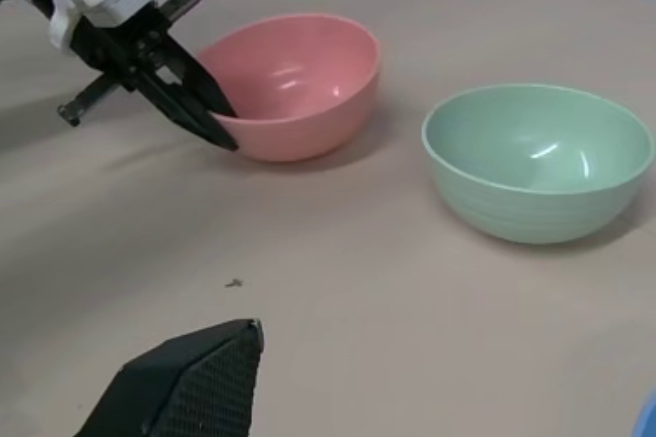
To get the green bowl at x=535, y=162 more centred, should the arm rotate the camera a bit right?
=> Yes.
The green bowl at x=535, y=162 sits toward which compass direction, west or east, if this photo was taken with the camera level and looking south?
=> West.
